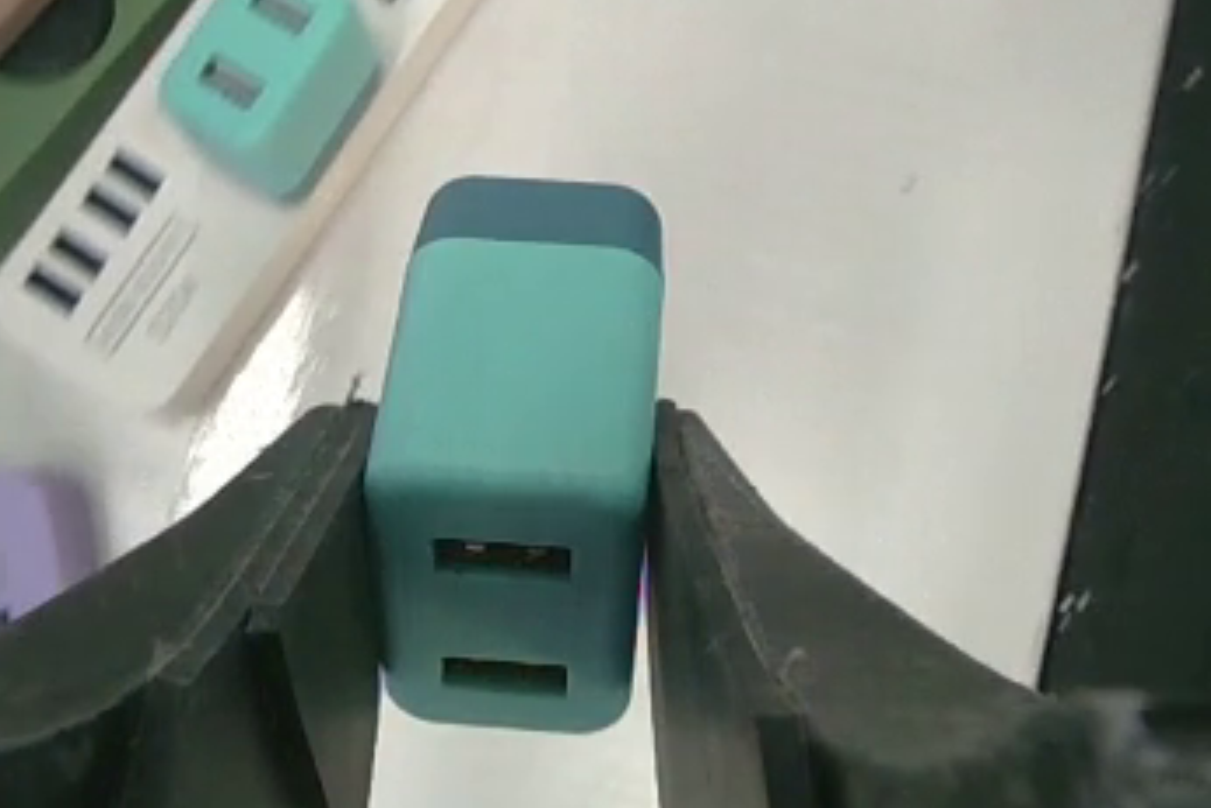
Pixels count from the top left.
Q1. What is the longest measurement of the teal adapter seen at (x=512, y=445) (millimeters)?
A1. 56 mm

Q2. How wide must the gripper open to fit around the teal adapter seen at (x=512, y=445) (millimeters)?
A2. 25 mm

Q3. Estimate the camera's range to the teal adapter seen at (x=512, y=445). Give it in millimeters.
A3. 122 mm

